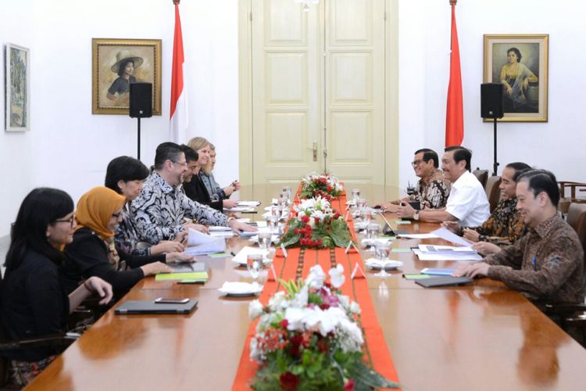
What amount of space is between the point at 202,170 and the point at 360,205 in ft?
8.18

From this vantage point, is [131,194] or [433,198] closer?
[131,194]

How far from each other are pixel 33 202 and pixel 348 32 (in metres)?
9.07

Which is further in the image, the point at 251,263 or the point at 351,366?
the point at 251,263

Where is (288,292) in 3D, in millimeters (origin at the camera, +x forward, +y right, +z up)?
(2260, -11, -253)

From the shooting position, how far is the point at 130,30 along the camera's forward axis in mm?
11688

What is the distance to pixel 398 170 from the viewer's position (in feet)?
39.7

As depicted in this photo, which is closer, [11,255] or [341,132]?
[11,255]

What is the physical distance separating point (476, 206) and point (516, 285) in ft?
9.92

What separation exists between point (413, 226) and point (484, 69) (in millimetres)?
6094

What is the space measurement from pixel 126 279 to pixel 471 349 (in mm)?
1878

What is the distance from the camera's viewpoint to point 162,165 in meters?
5.78

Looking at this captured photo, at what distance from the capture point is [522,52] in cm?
1168

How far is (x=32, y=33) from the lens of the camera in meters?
11.5

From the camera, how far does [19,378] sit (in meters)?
3.29

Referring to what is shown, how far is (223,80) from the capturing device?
39.1 feet

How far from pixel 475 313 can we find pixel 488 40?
29.5 ft

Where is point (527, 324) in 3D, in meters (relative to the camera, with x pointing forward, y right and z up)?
(3.12, 0.85, -0.47)

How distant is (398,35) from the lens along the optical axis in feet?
39.3

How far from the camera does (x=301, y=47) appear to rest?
475 inches

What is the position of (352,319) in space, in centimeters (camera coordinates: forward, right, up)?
(228, 16, -33)

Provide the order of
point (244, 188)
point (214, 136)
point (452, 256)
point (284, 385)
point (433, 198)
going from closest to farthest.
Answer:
point (284, 385), point (452, 256), point (433, 198), point (244, 188), point (214, 136)

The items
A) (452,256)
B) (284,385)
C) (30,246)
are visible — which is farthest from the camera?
(452,256)
